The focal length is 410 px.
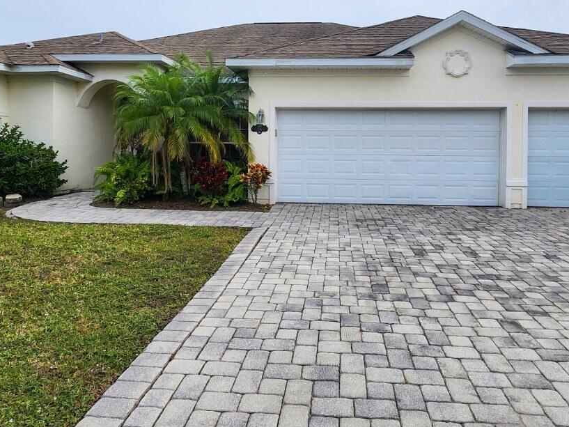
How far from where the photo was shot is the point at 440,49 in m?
8.97

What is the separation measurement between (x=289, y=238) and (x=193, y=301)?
2748mm

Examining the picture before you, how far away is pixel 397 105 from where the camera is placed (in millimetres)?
9322

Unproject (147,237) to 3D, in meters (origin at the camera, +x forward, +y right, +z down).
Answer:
(6.88, -2.17, 0.33)

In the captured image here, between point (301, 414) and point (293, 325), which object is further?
point (293, 325)

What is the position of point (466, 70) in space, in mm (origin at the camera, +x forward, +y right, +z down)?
(8956, 4230, -3347)

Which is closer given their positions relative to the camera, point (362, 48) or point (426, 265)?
point (426, 265)

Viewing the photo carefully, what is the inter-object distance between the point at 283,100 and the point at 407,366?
7.74m

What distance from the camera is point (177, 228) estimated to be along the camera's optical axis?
756 centimetres

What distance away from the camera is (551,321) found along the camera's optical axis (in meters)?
3.62

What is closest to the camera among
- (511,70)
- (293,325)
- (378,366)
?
(378,366)

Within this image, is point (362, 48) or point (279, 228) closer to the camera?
point (279, 228)

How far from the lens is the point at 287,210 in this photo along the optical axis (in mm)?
9140

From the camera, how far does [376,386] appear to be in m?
2.78

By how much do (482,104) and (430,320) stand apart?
7.20 meters

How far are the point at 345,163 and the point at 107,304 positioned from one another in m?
6.82

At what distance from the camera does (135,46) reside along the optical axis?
11.6m

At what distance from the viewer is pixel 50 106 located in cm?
1127

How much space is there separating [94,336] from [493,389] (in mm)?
2966

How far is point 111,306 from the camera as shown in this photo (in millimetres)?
4149

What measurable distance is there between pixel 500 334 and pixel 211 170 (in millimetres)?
7371

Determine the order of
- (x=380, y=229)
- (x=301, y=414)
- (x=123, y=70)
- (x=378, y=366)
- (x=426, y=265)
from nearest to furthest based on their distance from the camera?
(x=301, y=414), (x=378, y=366), (x=426, y=265), (x=380, y=229), (x=123, y=70)

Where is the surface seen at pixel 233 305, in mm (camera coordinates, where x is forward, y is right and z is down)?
(4135, -471, 839)
